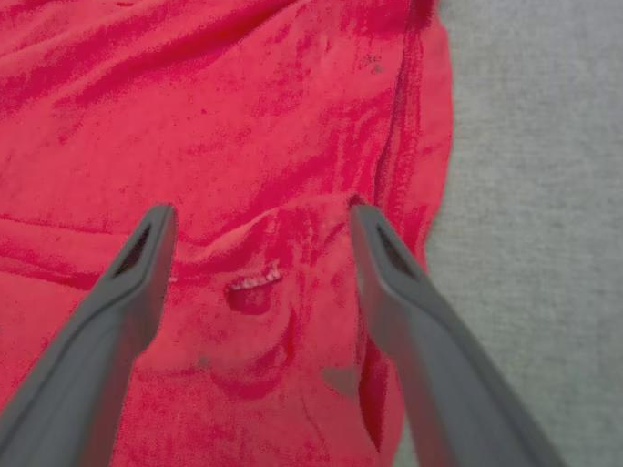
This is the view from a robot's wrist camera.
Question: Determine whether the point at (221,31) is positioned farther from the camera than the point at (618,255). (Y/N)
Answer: Y

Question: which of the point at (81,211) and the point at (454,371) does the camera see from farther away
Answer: The point at (81,211)

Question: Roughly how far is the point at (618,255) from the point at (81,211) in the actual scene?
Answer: 17.6 cm

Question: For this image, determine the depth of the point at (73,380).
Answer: 6.4 cm

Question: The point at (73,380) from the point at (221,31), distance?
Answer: 16.3 cm

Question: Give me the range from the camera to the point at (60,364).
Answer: 6.5 cm

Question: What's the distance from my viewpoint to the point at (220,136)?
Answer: 16.8 cm

